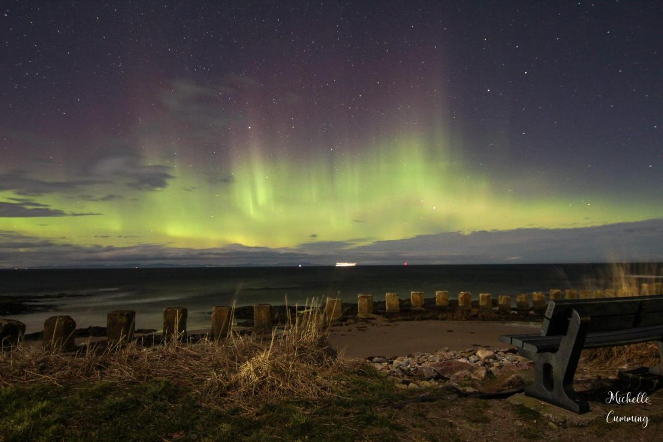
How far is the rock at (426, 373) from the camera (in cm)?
628.1
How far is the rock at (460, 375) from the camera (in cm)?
593.4
